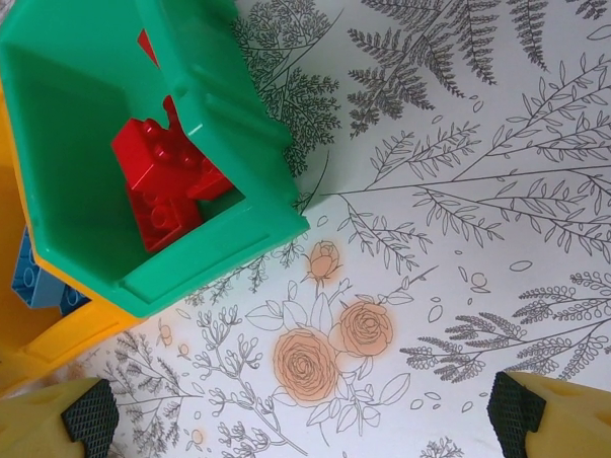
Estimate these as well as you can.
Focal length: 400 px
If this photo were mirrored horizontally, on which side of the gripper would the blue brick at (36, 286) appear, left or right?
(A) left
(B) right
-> (B)
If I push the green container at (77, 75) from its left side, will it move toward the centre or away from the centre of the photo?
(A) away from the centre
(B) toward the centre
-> (B)
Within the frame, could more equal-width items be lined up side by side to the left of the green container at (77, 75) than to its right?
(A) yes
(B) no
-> (B)
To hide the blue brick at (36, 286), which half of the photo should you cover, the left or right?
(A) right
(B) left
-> (B)
